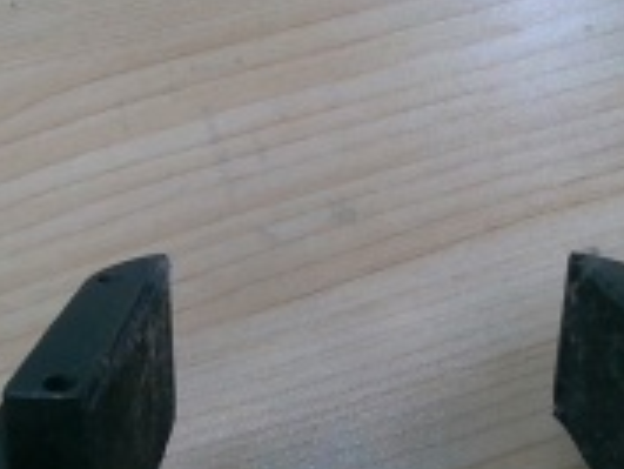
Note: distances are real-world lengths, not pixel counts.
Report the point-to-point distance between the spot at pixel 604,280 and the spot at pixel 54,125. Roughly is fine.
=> ~133mm
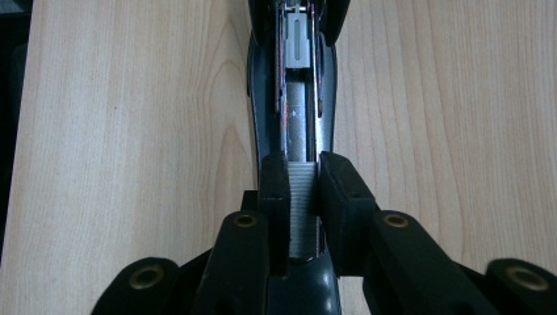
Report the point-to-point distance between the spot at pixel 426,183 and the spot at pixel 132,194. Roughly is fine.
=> ~173mm
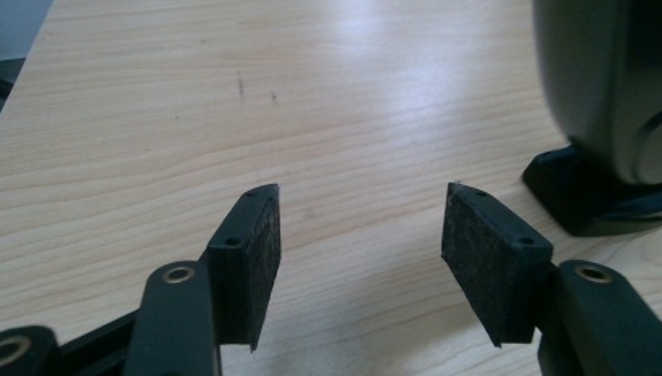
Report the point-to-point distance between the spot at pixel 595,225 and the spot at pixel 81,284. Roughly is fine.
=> ~233mm
